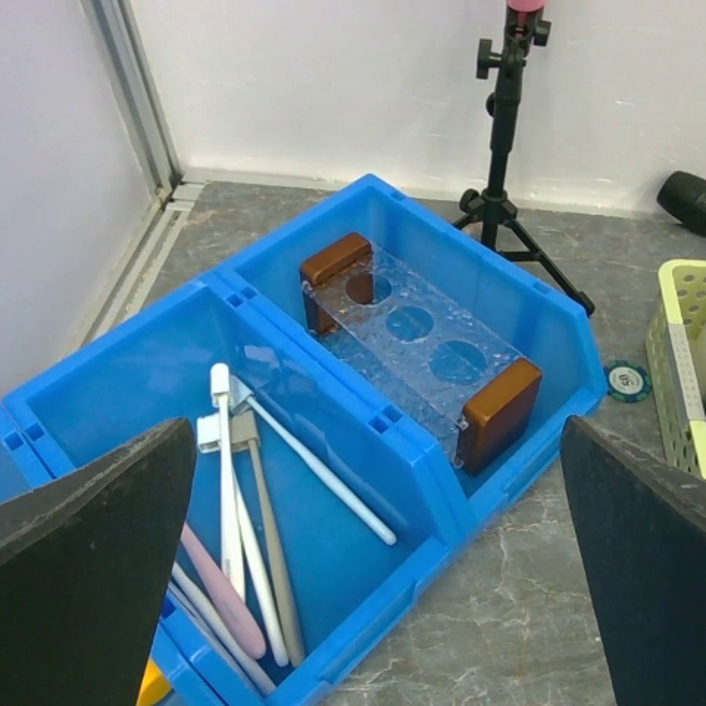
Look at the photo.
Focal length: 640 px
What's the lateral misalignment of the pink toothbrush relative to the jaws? 89 mm left.
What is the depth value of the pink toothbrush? 384 mm.
